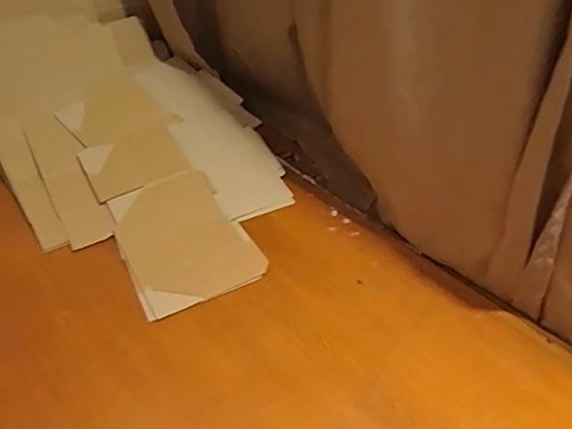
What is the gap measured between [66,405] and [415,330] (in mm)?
472

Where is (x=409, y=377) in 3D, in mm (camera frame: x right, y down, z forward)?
(160, 211, 677)

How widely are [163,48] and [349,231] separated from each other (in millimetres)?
603

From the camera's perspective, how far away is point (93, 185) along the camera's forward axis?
3.159 ft

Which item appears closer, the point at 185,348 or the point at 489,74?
the point at 489,74

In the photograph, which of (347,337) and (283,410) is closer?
(283,410)

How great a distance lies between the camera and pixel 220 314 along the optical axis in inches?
29.48

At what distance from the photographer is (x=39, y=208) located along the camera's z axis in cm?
95.3

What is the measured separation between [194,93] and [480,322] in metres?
0.713

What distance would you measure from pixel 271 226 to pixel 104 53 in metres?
0.579

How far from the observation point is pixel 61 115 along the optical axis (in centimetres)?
94.1

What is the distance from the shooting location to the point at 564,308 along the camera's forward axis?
693mm

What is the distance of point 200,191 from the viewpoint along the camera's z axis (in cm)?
91.5

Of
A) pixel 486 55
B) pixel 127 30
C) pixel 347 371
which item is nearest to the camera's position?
pixel 486 55

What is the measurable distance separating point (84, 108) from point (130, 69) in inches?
9.37

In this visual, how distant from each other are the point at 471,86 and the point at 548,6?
4.55 inches

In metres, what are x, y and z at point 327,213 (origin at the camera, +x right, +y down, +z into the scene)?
(0.072, -0.002, 0.912)

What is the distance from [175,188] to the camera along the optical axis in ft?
2.995

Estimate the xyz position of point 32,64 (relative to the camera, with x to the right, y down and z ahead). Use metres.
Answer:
(-0.531, -0.314, 1.085)

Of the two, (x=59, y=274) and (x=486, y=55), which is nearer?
(x=486, y=55)

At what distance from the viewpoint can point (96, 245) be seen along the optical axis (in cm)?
84.2

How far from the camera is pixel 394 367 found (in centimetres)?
68.6

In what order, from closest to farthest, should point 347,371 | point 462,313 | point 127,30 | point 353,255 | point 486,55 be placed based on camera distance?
1. point 486,55
2. point 347,371
3. point 462,313
4. point 353,255
5. point 127,30
